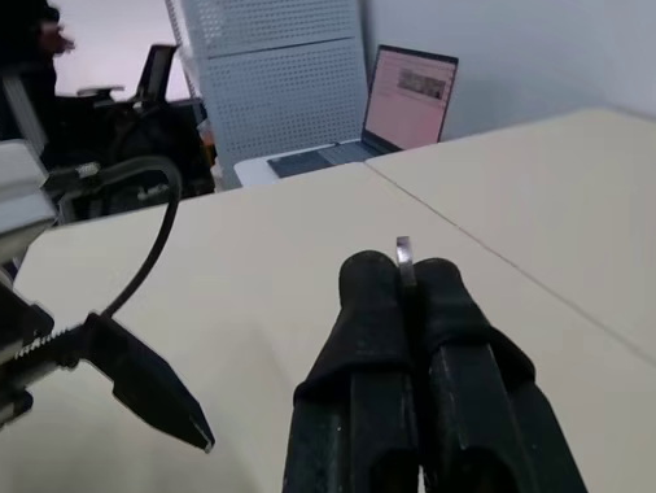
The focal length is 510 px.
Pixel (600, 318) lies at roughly 335 mm from the camera.
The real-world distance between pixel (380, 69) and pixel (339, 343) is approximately 1226 mm.
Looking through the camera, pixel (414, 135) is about 1041 mm away.
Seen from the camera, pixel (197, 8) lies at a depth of 1260 mm.
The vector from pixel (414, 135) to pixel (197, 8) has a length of 653 mm.
